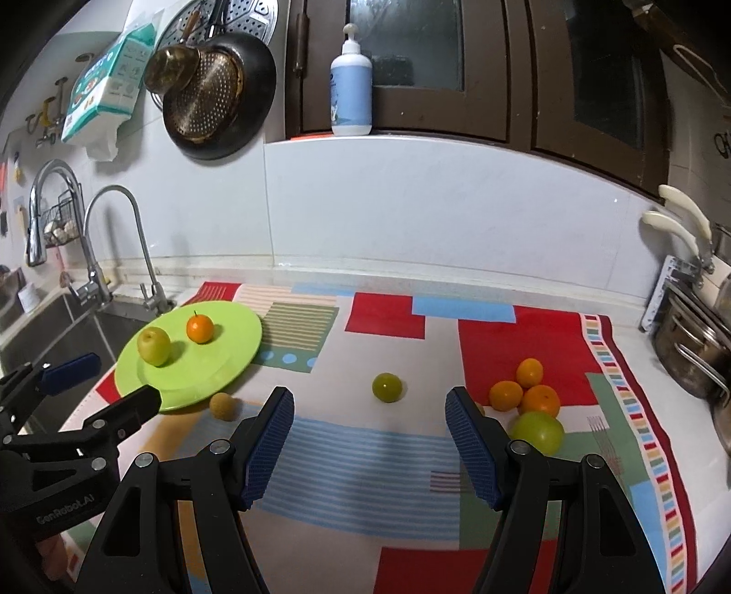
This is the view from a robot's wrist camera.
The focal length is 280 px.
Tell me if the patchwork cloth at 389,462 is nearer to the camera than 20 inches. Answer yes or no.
yes
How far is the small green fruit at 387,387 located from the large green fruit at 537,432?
5.7 inches
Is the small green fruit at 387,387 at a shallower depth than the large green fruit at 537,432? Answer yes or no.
no
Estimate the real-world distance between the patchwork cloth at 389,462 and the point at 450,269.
11.7 inches
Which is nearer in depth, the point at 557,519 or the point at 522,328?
the point at 557,519
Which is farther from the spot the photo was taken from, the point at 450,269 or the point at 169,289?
the point at 169,289
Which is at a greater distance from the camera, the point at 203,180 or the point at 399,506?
the point at 203,180
